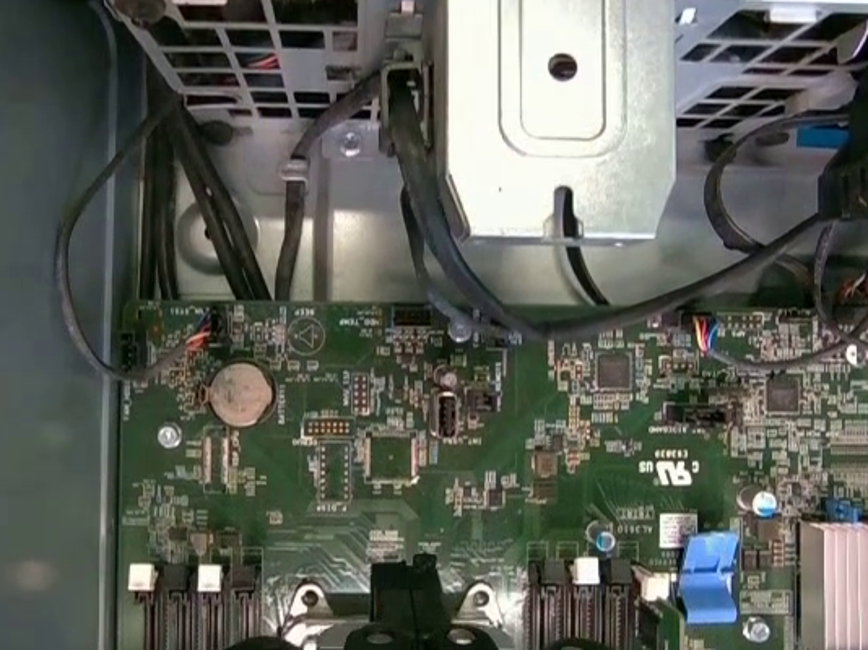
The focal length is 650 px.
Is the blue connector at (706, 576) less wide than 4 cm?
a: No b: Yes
b
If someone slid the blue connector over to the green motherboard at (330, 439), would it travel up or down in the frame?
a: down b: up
b
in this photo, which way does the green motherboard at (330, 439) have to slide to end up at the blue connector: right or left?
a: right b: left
a
